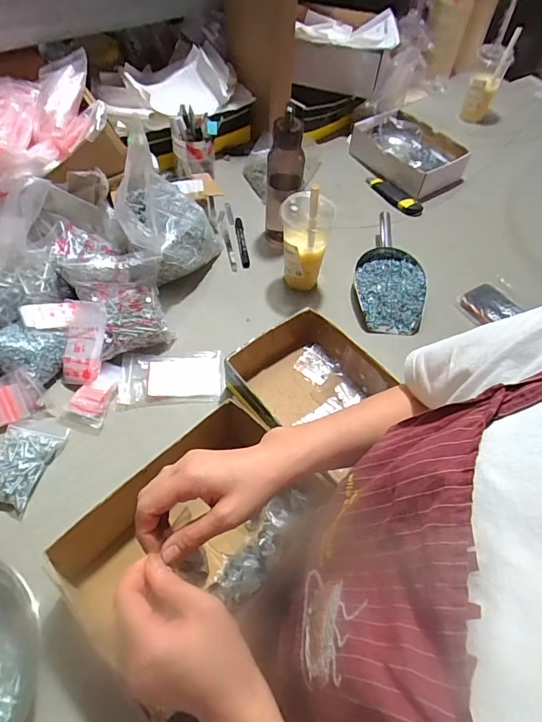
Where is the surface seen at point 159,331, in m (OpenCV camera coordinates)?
(-0.179, -0.047, 0.713)

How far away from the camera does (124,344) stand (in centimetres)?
69.5

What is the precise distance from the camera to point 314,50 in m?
0.992

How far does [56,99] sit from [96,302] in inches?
14.36

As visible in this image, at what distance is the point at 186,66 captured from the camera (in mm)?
972

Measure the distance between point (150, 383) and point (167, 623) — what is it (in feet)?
1.372

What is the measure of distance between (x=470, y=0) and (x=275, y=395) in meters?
1.211

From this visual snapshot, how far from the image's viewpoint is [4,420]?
64.4 cm

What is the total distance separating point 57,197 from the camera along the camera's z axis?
747mm

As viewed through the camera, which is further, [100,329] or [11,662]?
[100,329]

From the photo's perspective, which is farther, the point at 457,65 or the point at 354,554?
the point at 457,65

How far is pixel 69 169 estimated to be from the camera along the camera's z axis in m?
0.724

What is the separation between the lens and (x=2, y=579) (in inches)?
20.19

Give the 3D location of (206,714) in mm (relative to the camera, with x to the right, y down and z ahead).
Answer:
(-46, 250, 312)

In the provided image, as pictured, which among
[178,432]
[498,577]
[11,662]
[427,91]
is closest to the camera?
[498,577]

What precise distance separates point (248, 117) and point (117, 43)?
15.21 inches

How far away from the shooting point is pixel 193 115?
929 mm

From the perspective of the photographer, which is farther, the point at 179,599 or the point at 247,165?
the point at 247,165

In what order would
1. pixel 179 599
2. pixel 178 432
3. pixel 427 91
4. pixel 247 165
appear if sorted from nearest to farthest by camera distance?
1. pixel 179 599
2. pixel 178 432
3. pixel 247 165
4. pixel 427 91

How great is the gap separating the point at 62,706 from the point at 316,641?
322 mm

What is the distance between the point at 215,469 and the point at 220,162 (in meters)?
0.880

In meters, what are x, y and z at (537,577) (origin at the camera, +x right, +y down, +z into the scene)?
(0.129, 0.104, 0.214)

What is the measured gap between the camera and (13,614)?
502 millimetres
